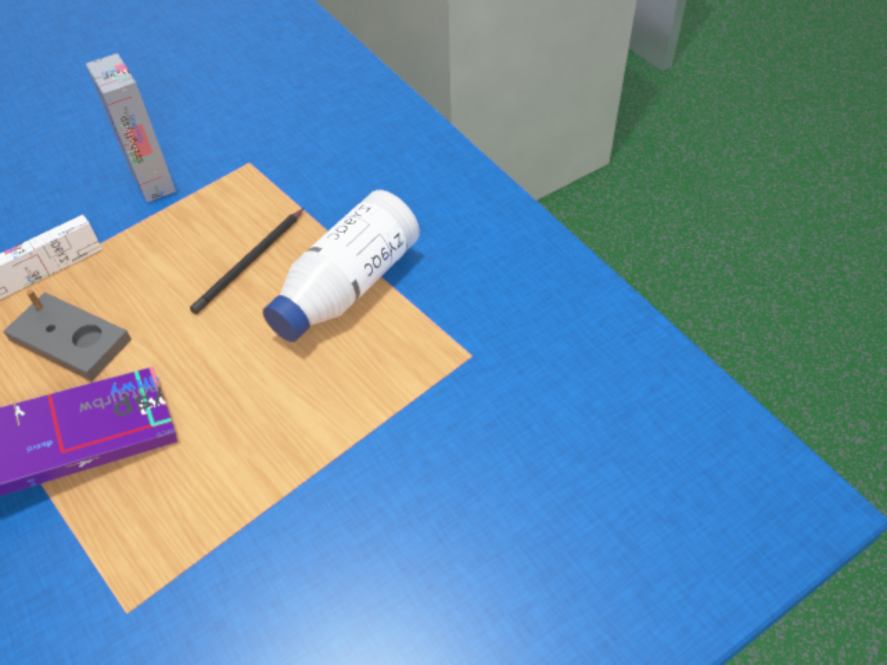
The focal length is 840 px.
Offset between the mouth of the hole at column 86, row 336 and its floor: 0.8 cm
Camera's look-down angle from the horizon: 52 deg
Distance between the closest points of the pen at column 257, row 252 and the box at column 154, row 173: 9.8 cm
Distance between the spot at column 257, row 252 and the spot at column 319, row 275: 9.0 cm
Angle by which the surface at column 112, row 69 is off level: 0 deg
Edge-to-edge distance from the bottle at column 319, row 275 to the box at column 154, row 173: 15.4 cm
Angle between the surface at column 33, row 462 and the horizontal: 9 deg
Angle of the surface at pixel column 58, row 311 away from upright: 90 deg
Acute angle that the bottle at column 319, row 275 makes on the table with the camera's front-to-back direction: 38 deg
